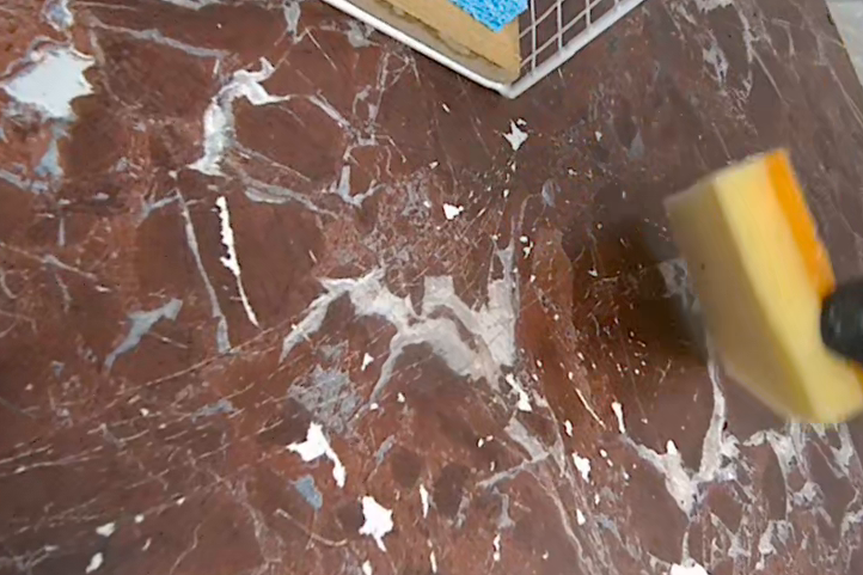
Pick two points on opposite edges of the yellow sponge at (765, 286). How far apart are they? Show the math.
Actual span ≈ 7.2 cm
Edge pixels: (718, 172), (821, 422)
Span in the image = √((821 - 718)² + (422 - 172)²) = 270 px
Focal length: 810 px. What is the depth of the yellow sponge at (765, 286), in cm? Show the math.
Distance from the camera = focal length × actual span / span in the image = 810 × 7.2 / 270 = 21.6 cm
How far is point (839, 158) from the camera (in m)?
0.505
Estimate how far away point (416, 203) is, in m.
0.250
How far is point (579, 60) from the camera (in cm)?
34.0
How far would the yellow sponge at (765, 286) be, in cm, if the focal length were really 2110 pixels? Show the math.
Distance from the camera = focal length × actual span / span in the image = 2110 × 7.2 / 270 = 56.3 cm
